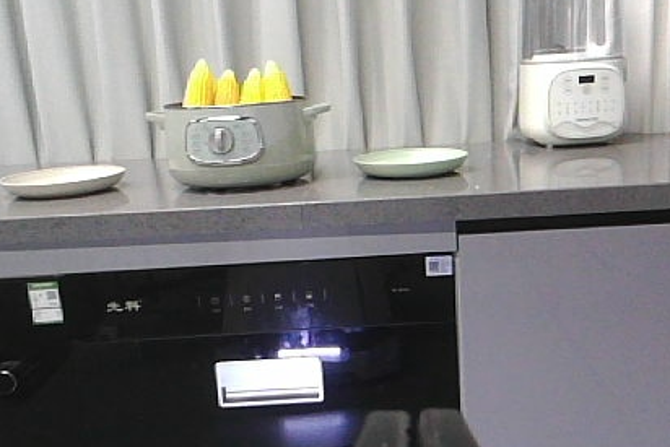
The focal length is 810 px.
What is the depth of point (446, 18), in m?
1.712
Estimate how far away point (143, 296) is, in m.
1.201
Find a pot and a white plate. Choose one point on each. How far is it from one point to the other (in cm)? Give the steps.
Pot: pixel (230, 147), depth ~ 122.7 cm
White plate: pixel (82, 179), depth ~ 129.7 cm
Gap across the image ~ 25.4 cm
Depth gap = 129.7 - 122.7 = 7.0 cm
Distance = sqrt(gap across the image**2 + depth gap**2) = sqrt(25.4**2 + 7.0**2) = 26.3 cm
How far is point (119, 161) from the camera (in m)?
1.741
